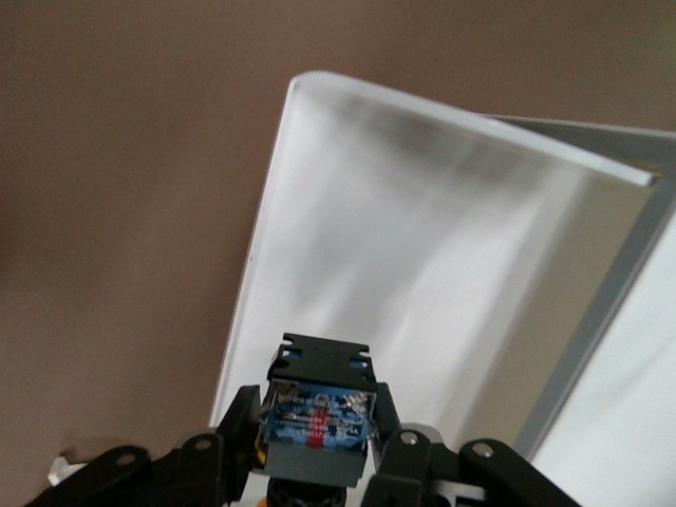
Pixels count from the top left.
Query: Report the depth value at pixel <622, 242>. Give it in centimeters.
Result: approx. 18.6 cm
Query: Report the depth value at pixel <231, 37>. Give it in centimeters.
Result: approx. 33.7 cm
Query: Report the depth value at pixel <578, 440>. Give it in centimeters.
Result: approx. 22.2 cm
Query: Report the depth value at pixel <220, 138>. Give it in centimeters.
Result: approx. 36.6 cm
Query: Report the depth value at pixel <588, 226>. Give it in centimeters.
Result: approx. 20.6 cm
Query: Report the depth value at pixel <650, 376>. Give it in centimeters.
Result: approx. 21.3 cm
